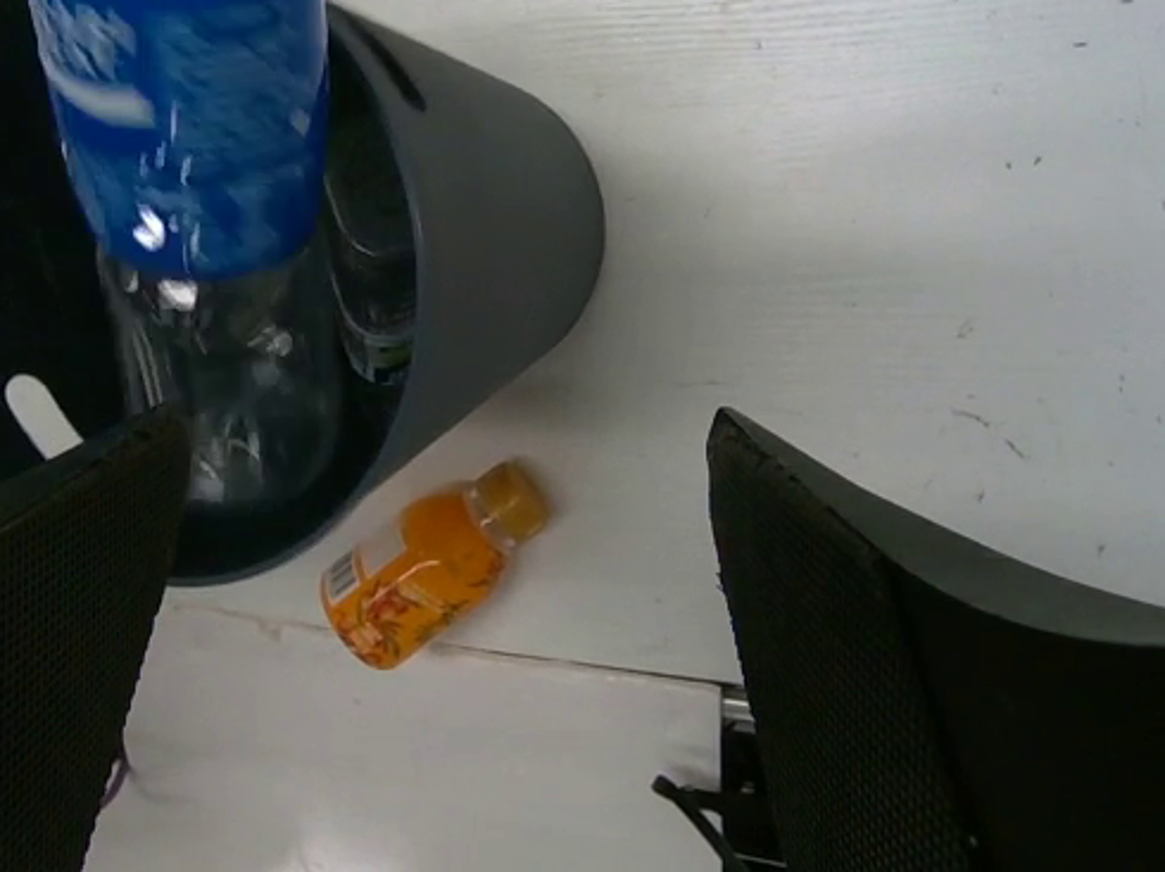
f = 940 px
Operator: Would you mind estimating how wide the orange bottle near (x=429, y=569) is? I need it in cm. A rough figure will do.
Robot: Approximately 6 cm
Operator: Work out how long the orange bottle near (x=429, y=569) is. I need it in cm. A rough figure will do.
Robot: Approximately 12 cm
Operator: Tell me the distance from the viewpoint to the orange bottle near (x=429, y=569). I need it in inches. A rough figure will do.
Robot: Approximately 18 in
